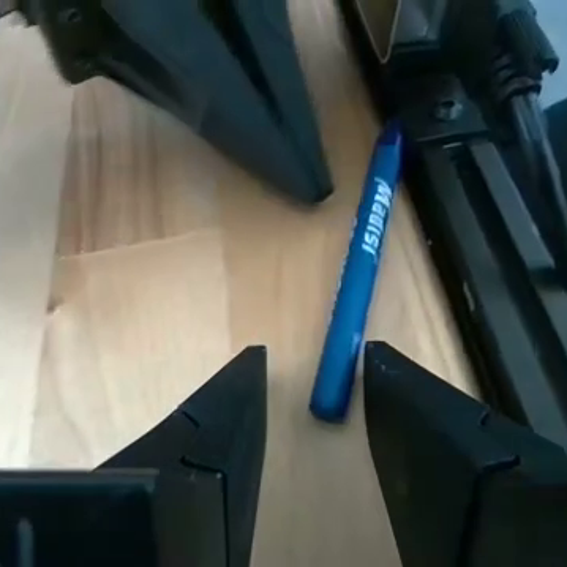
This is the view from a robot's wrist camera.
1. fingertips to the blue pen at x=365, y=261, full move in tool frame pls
Right 0.5 in; up 0.9 in; forward 0.5 in
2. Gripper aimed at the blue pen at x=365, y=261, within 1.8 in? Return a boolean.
True
